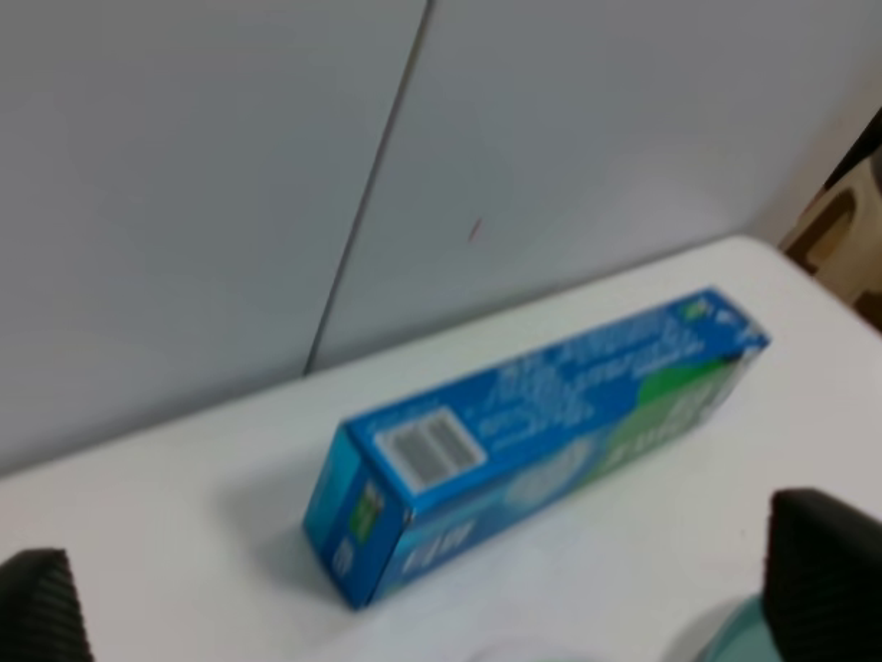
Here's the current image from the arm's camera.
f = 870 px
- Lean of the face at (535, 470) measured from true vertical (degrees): 3
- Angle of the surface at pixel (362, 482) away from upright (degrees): 6
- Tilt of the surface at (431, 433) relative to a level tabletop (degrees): 1
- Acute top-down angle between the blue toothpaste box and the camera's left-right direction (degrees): 39
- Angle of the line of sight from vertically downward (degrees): 50
